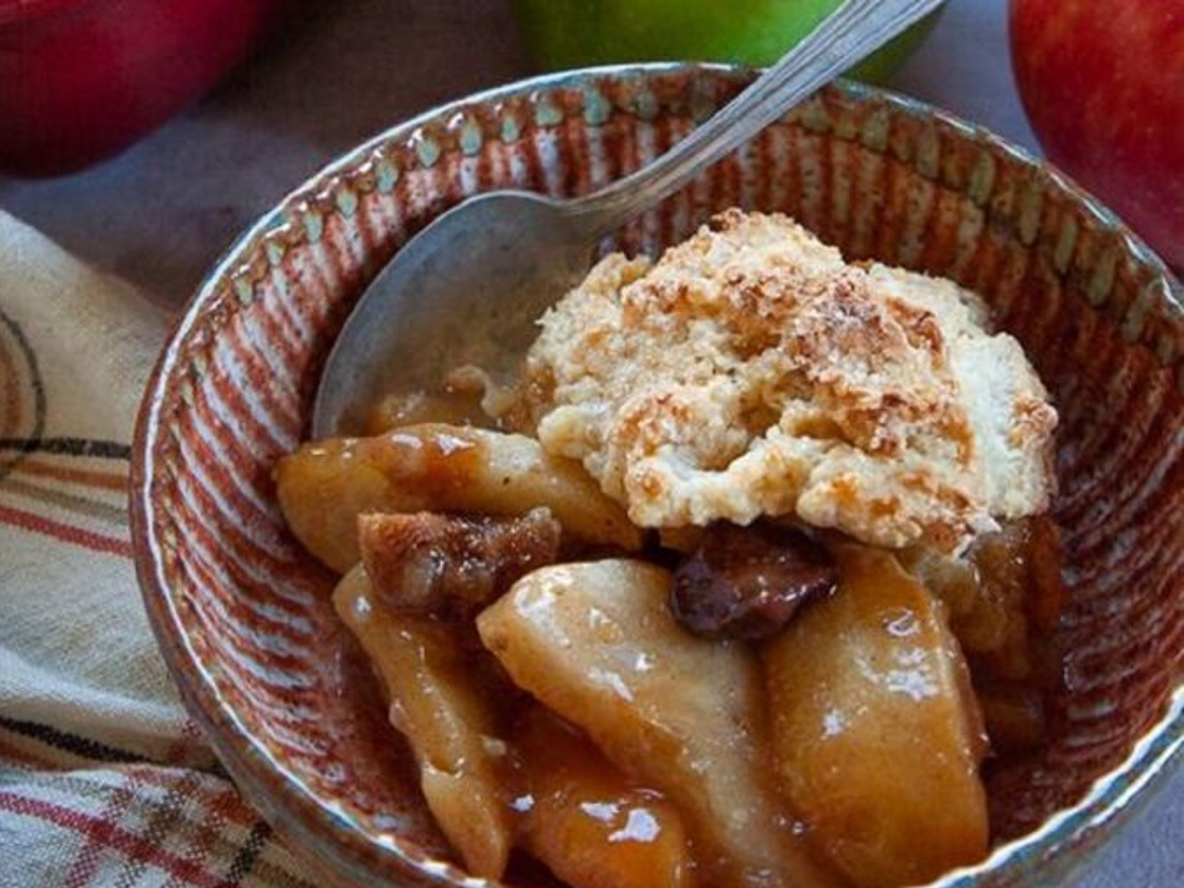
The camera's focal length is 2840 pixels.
> Compute the depth of the apple dessert serving in camera coordinates.
A: 37.5 cm
B: 23.2 cm
A
> What's your best estimate of how long the golden brown crust is?
A: 2.5 cm
B: 3.6 cm
C: 7.2 cm
D: 5.1 cm
C
> So how far away from us is the spoon bowl at x=453, y=302 in this picture?
A: 11.7 cm
B: 44.2 cm
C: 85.6 cm
D: 22.8 cm
B
